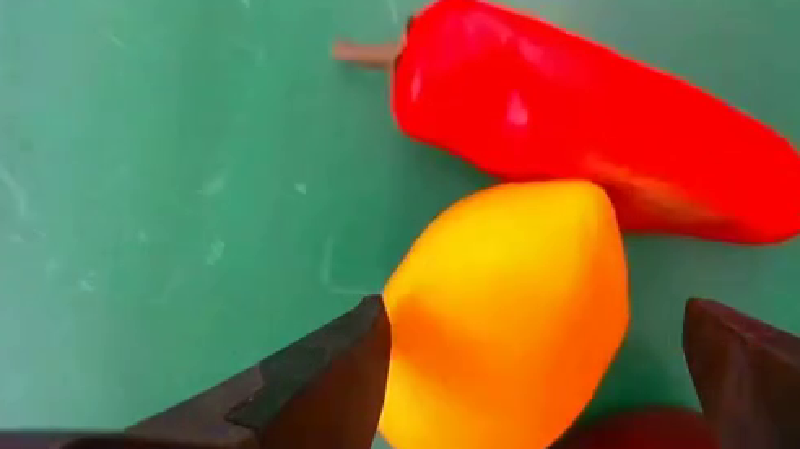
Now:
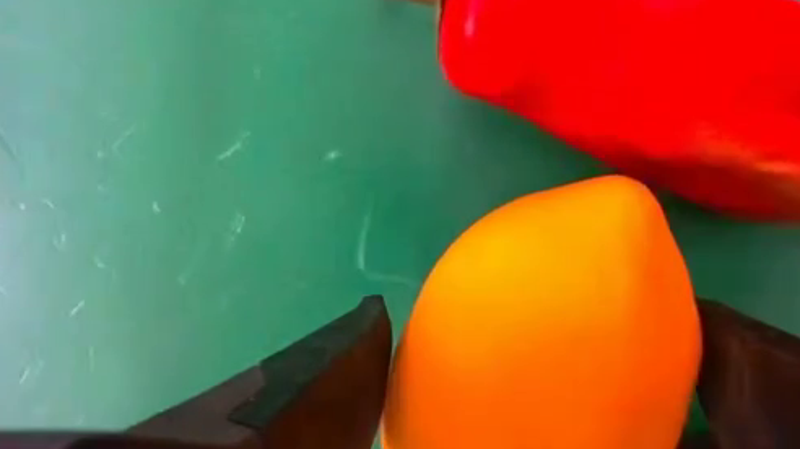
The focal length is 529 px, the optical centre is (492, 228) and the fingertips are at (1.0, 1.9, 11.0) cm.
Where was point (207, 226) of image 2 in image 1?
[187, 251]
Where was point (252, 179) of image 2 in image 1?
[230, 210]
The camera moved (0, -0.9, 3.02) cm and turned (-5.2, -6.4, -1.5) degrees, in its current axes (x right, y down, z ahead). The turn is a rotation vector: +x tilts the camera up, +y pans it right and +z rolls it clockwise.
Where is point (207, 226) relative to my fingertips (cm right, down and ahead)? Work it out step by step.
Match in image 1: (187, 251)
Lens distortion: small
Without the rotation = (187, 251) rotated by (5.2, 6.4, 1.5) degrees = (261, 196)
Disparity in x = 261 - 207 = 54 px
Pixels from centre = 261 - 492 = -231 px
Depth = (focal length * move right - pixels from centre * move ahead) / disparity = (529 * 0 - (-231) * 3.02) / 54 = (0 - (-697.62)) / 54 = 697.62 / 54 = 12.9 cm
Right of the camera = (x - centre x) * depth / focal length = (207 - 492) * 12.9 / 529 = -6.9 cm
Down from the camera = (y - centre y) * depth / focal length = (226 - 228) * 12.9 / 529 = 0.0 cm
From the fingertips = (right, down, depth) - fingertips = (-6.9, 0.0, 12.9) - (1.0, 1.9, 11.0) = (-7.9, -1.9, 1.9) cm
Between the fingers? no
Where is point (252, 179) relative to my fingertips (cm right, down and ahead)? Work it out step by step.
Match in image 1: (230, 210)
Lens distortion: small
Without the rotation = (230, 210) rotated by (5.2, 6.4, 1.5) degrees = (300, 158)
Disparity in x = 300 - 252 = 48 px
Pixels from centre = 300 - 492 = -192 px
Depth = (focal length * move right - pixels from centre * move ahead) / disparity = (529 * 0 - (-192) * 3.02) / 48 = (0 - (-579.84)) / 48 = 579.84 / 48 = 12.1 cm
Right of the camera = (x - centre x) * depth / focal length = (252 - 492) * 12.1 / 529 = -5.5 cm
Down from the camera = (y - centre y) * depth / focal length = (179 - 228) * 12.1 / 529 = -1.1 cm
From the fingertips = (right, down, depth) - fingertips = (-5.5, -1.1, 12.1) - (1.0, 1.9, 11.0) = (-6.5, -3.0, 1.1) cm
Between the fingers? no
